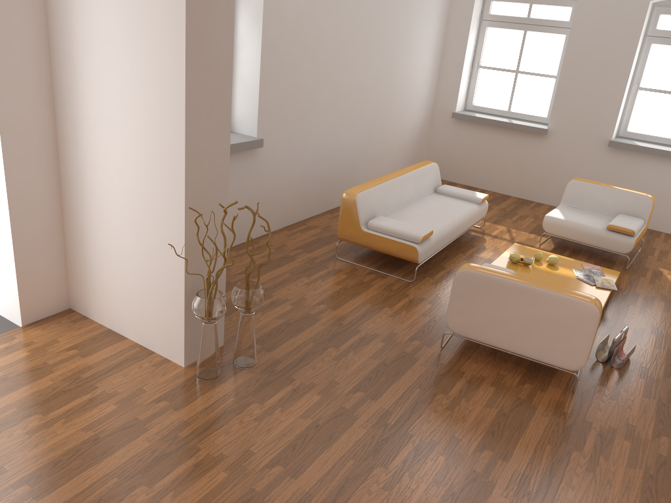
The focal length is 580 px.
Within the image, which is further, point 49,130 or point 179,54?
point 49,130

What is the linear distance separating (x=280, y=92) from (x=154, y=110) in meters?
2.44

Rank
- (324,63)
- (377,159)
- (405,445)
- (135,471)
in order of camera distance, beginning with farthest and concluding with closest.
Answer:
(377,159) → (324,63) → (405,445) → (135,471)

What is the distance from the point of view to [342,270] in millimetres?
5185

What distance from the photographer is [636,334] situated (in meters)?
4.59

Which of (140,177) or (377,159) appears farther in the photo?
(377,159)

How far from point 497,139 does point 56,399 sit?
6656 millimetres

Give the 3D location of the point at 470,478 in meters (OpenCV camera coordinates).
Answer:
(0.68, 1.14, 2.92)

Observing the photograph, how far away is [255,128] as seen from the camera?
5265 millimetres

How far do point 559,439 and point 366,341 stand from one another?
138 cm

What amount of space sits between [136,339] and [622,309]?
396 cm

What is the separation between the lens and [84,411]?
3.10 m

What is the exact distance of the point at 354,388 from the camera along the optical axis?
354cm

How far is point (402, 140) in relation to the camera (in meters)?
7.90

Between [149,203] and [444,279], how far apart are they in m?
2.84

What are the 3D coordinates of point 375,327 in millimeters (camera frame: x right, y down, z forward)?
(291, 560, 4266)

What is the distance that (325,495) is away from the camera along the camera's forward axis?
8.93 feet

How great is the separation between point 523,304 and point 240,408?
184 cm

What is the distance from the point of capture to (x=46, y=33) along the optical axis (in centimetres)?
340

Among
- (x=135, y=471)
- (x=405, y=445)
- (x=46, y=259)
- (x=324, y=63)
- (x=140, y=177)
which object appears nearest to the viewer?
(x=135, y=471)

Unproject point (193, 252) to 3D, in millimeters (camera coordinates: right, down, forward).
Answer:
(-816, 6, 3341)

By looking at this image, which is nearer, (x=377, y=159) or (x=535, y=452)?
(x=535, y=452)

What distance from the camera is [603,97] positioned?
726 cm
